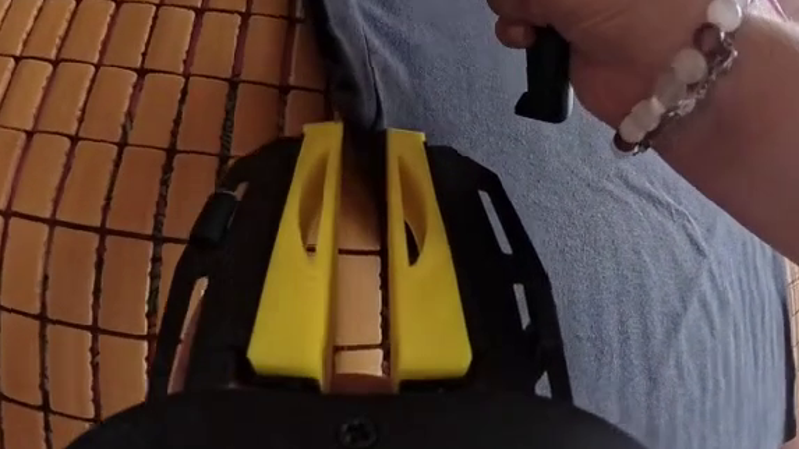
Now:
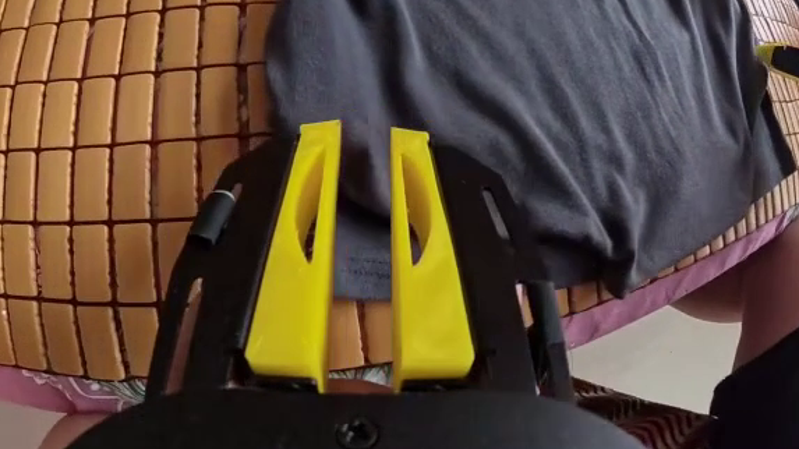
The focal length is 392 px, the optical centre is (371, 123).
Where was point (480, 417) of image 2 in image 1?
on the gripper
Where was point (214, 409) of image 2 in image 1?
on the gripper
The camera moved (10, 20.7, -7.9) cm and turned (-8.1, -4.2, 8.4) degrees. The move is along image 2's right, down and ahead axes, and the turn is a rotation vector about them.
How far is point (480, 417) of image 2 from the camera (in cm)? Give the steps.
Same point in image 1: it moves with the camera, so can't triangulate
Depth: about 4.7 cm
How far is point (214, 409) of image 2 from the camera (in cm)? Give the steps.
Same point in image 1: it moves with the camera, so can't triangulate
Depth: about 4.7 cm
